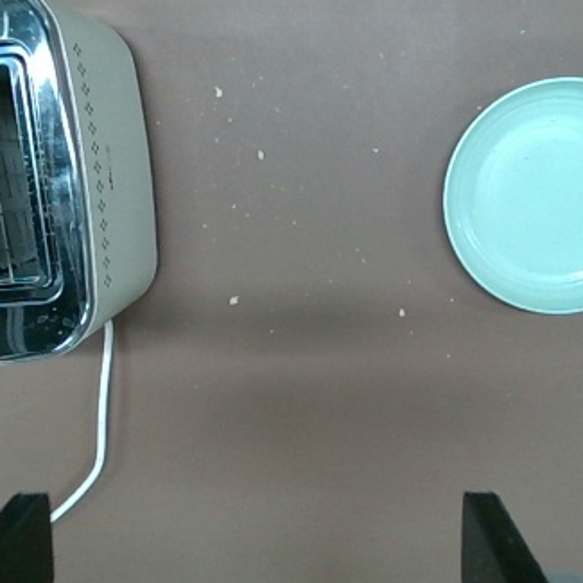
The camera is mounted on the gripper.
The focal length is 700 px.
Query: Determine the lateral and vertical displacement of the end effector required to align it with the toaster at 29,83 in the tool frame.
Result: 16.0 cm to the left, 13.8 cm up
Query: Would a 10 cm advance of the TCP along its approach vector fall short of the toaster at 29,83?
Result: yes
